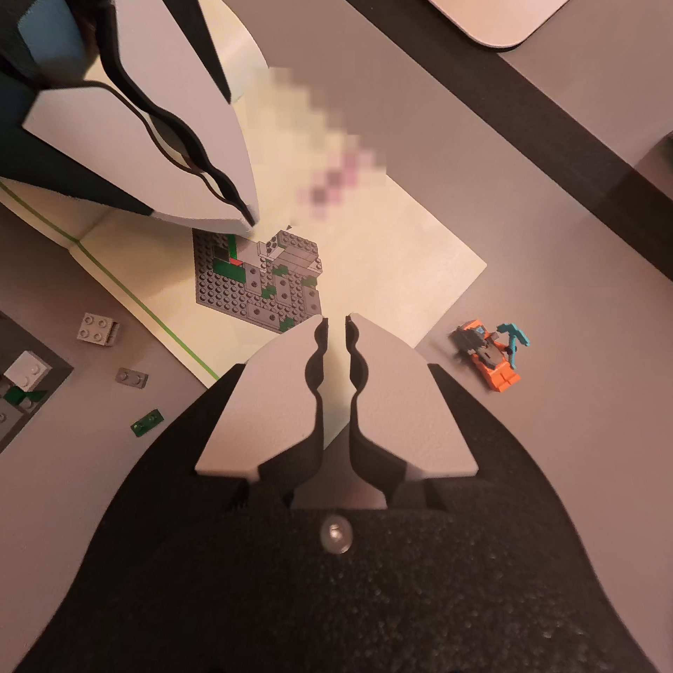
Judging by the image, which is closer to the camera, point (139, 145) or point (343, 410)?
point (139, 145)

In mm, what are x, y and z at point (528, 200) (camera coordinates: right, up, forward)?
(131, 92, 192)

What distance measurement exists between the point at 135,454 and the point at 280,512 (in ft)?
0.52

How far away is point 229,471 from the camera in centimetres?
6.4

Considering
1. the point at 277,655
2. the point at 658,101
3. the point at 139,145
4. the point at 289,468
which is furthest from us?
the point at 658,101

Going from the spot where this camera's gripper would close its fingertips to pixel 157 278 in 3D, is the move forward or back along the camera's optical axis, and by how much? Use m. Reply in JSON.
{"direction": "forward", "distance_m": 0.031}

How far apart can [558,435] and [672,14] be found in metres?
0.33

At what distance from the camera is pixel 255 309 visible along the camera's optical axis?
0.576ft

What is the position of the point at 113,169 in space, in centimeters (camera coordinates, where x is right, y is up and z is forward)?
(-8.3, 6.2, 10.5)

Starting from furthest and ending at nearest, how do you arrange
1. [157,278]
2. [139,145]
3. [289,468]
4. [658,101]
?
[658,101] > [157,278] > [139,145] > [289,468]

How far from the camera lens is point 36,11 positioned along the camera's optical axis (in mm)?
88

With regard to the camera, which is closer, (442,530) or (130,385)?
(442,530)

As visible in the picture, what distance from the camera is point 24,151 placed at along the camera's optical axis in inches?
3.45

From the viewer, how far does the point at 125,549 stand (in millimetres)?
51

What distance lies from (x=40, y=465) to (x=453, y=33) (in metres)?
0.39

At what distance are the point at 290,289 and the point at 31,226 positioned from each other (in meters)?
0.17

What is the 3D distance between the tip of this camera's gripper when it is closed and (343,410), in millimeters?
60

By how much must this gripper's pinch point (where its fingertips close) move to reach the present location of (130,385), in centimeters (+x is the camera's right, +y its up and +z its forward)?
(-12.2, -3.7, 2.3)

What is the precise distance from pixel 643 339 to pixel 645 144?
0.14 m

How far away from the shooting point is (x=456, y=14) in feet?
0.67

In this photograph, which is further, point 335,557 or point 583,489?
point 583,489

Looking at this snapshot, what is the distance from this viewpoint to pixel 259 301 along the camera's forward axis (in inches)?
6.94

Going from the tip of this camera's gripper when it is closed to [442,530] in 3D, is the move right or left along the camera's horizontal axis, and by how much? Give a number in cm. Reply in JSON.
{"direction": "right", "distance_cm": 1.9}

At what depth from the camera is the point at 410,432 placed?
0.07 metres

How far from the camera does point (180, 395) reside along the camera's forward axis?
169 mm

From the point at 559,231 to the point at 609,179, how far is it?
0.05m

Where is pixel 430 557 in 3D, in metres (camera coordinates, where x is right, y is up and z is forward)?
(0.016, -0.036, 0.047)
